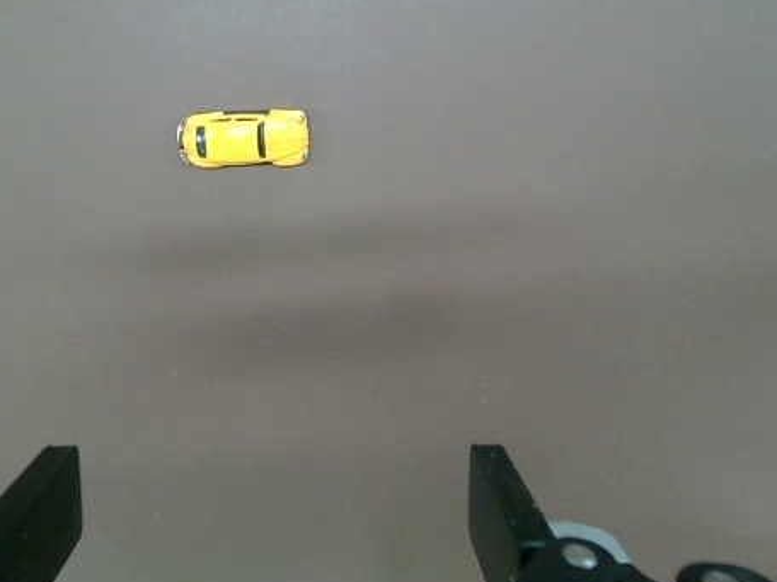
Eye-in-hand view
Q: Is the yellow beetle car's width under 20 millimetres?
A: no
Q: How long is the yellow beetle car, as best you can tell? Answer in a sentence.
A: I'd put the yellow beetle car at 109 millimetres.
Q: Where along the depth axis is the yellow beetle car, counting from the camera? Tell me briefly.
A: Looks like 540 millimetres.
